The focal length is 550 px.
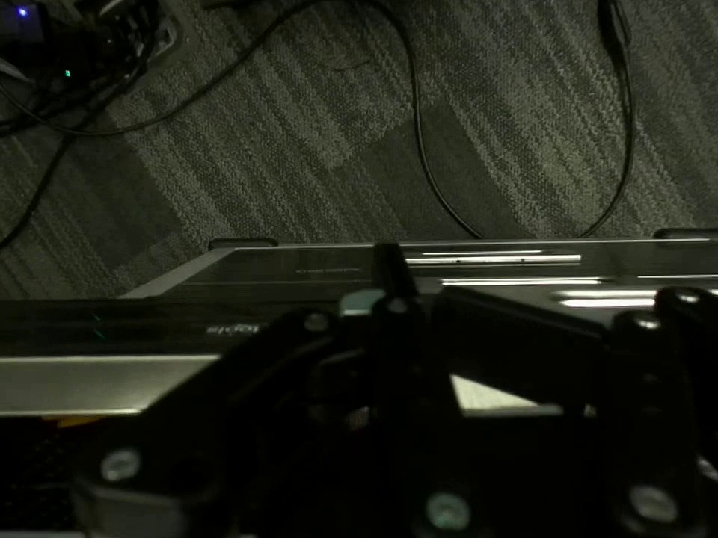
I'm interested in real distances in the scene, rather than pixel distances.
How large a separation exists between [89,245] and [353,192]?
471mm

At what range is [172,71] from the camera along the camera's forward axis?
88.5 centimetres

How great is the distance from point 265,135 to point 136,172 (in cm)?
23.4

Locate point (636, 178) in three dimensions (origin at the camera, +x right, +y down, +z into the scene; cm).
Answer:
(41.8, -13.8, 86.1)

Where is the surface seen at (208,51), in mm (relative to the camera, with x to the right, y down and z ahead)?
(-245, -354, 878)

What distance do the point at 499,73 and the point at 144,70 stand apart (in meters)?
0.57

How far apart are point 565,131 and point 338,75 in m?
0.36

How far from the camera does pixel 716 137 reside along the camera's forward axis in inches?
33.07

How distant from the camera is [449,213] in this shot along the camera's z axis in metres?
0.89

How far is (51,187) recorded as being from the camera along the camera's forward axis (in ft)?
3.03

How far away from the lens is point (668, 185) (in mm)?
859

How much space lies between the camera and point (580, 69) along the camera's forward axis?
84.4 centimetres

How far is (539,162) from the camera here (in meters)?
0.87

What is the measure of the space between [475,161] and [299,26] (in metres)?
0.35

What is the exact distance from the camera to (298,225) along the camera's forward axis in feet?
2.97

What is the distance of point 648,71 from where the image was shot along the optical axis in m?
0.84

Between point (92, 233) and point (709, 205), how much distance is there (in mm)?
994

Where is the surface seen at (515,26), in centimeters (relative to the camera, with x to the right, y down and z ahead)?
(23.2, -36.2, 83.6)
